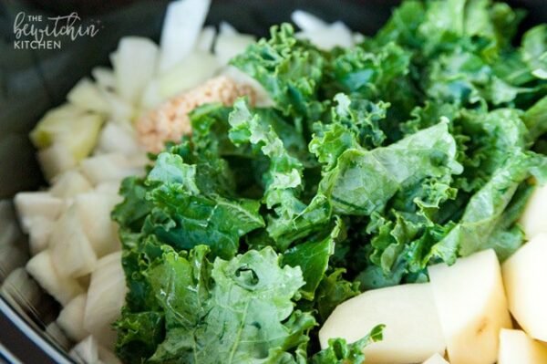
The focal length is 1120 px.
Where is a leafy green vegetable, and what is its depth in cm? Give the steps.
Position in the image: (387, 170)
Opposite edges: (327, 195), (455, 142)
Size in pixels = √((455 − 327)² + (195 − 142)²) = 139 px
Actual size ≈ 5.5 cm
Depth = focal length × actual size / size in pixels = 1120 × 5.5 / 139 = 44.3 cm
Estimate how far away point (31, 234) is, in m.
0.48
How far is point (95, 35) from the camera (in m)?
0.55
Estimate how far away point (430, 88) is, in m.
0.52
